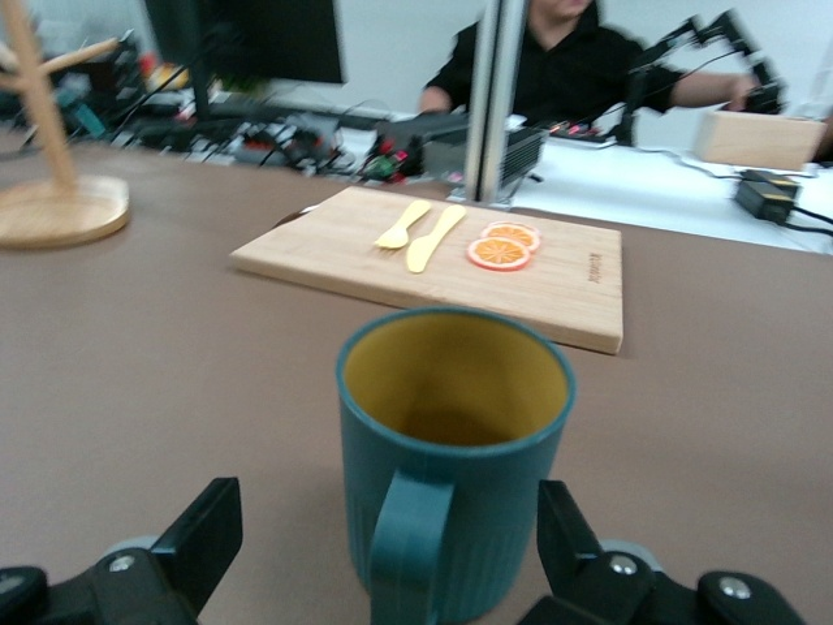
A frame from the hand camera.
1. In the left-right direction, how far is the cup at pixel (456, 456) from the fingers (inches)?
0.8 inches to the right
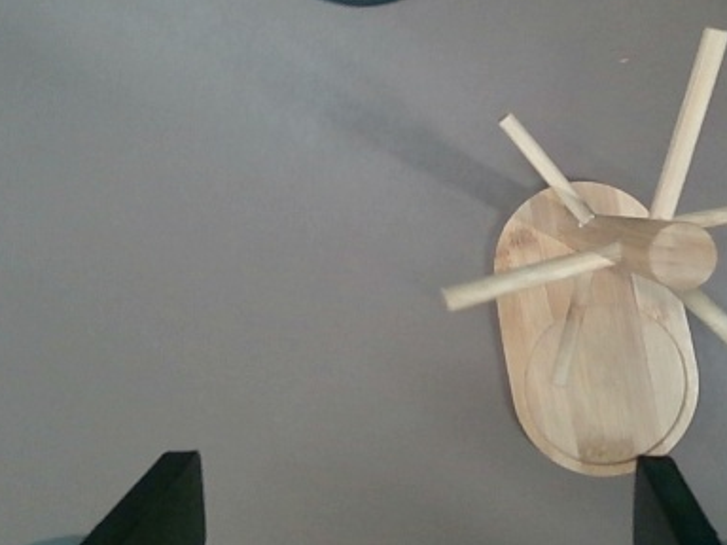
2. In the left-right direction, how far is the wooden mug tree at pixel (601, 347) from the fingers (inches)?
4.4 inches to the right
